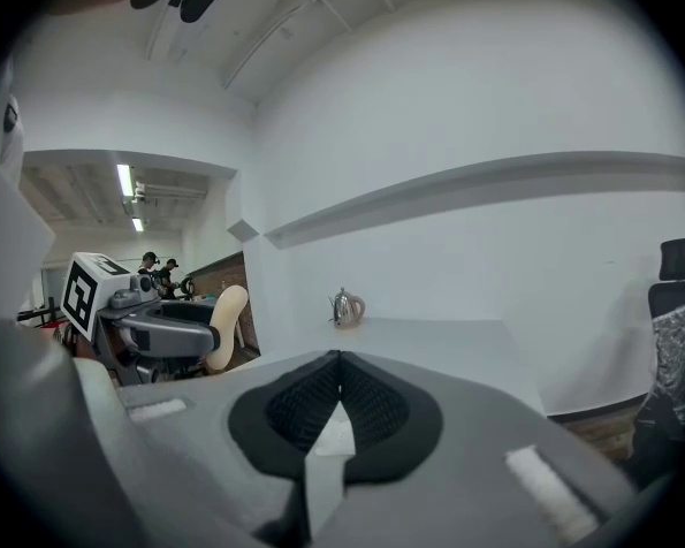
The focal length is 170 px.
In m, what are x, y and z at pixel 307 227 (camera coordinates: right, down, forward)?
(-0.262, -0.354, 1.280)

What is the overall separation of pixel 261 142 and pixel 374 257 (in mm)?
1524

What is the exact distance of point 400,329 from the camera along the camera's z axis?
836 mm

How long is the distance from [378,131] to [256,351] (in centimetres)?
272.3

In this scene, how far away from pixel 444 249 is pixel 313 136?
3.521 feet

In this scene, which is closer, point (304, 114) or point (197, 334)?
point (197, 334)

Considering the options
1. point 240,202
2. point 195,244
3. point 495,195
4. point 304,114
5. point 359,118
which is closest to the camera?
point 495,195

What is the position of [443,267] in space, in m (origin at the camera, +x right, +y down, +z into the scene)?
(0.505, -0.029, 0.804)

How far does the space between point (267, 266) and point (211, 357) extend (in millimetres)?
1421

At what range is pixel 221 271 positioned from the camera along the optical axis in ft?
8.671

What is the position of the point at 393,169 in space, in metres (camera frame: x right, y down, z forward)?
(0.241, -0.488, 0.729)

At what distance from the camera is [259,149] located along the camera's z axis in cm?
135.0

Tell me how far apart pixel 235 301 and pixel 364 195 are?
845 millimetres

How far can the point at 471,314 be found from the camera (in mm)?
754

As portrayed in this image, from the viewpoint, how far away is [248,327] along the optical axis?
87.29 inches

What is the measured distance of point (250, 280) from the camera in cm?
157.4

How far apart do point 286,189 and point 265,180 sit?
34.9 cm

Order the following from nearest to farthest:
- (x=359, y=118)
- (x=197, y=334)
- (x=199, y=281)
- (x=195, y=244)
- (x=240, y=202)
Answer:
1. (x=197, y=334)
2. (x=359, y=118)
3. (x=240, y=202)
4. (x=195, y=244)
5. (x=199, y=281)

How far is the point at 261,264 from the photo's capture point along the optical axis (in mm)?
1407

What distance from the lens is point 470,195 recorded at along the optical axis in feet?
2.218

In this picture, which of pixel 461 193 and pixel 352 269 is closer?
pixel 461 193

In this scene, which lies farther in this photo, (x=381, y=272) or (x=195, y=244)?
(x=195, y=244)

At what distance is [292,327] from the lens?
155.3 cm
